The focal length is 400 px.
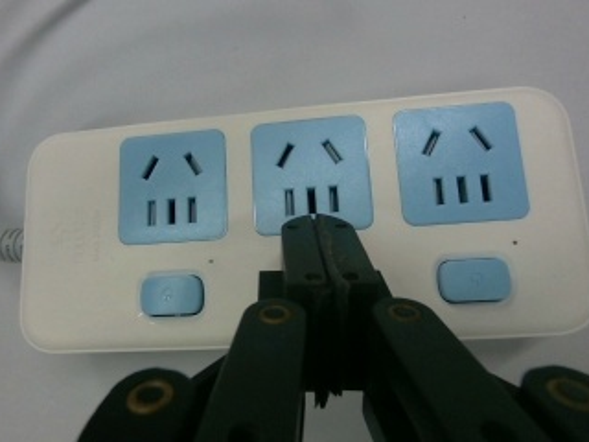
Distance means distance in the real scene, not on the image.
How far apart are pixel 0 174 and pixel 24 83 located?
41 mm

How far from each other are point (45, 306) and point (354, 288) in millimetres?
99

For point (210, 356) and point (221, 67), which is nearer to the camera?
point (210, 356)

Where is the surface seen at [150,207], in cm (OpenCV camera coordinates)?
(-4.4, -0.4, 12.1)

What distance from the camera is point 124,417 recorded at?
50 mm

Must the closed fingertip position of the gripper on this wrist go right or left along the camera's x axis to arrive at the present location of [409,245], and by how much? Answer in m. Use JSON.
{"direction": "right", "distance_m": 0.026}

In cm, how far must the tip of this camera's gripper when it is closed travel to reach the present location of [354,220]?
1.3

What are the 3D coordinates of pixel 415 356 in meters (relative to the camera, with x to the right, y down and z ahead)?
(0.018, 0.020, 0.060)

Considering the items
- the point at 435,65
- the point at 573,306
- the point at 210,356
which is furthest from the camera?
the point at 435,65

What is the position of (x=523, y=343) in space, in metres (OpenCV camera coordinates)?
(0.075, 0.040, 0.133)

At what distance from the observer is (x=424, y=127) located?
117 millimetres

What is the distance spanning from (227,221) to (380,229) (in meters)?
0.044

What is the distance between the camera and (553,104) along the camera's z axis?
115 millimetres

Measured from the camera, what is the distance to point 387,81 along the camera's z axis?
6.01 inches

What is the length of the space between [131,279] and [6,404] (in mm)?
82

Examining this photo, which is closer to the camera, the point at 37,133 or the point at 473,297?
the point at 473,297

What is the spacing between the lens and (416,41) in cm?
15.5

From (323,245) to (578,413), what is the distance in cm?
5.0

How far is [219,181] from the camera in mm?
120

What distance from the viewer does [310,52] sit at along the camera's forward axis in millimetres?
158

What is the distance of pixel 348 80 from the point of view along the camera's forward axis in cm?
15.4

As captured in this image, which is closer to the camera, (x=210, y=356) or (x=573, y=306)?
(x=573, y=306)

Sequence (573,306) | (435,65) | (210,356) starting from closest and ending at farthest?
1. (573,306)
2. (210,356)
3. (435,65)

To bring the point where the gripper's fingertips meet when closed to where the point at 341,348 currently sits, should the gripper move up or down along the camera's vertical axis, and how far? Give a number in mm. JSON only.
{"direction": "down", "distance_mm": 17}

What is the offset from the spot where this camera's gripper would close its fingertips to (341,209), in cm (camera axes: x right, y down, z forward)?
(0.7, -1.1, 0.1)

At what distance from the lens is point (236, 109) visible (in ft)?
0.512
